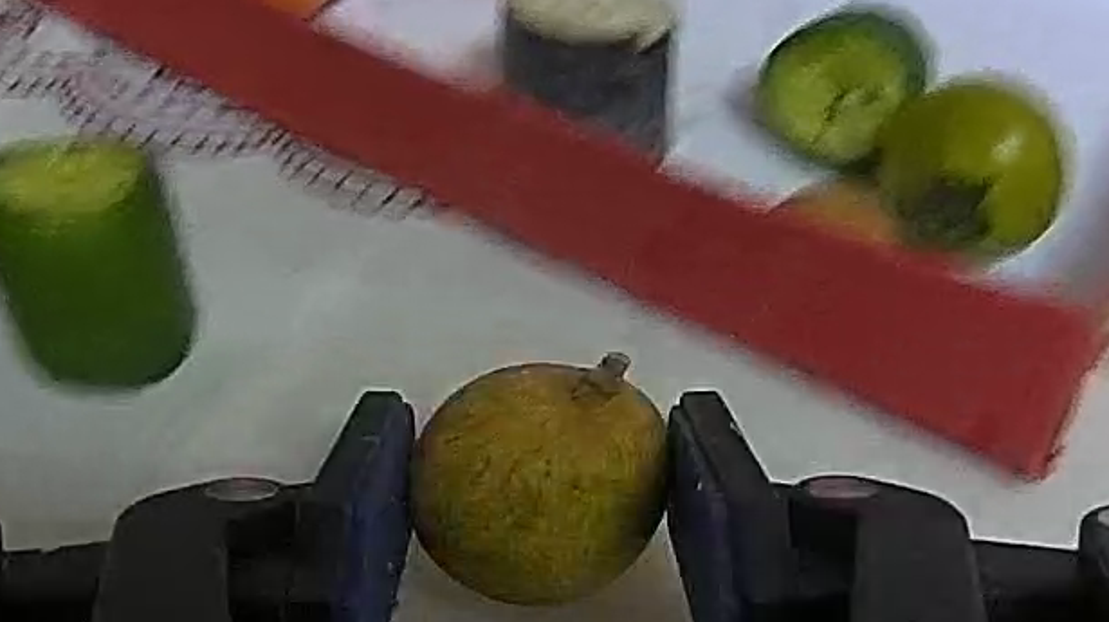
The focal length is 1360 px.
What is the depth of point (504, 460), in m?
0.13
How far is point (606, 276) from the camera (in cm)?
22.9
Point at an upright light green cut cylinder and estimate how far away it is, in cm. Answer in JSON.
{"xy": [83, 262], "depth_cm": 18.9}
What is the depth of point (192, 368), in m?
0.21
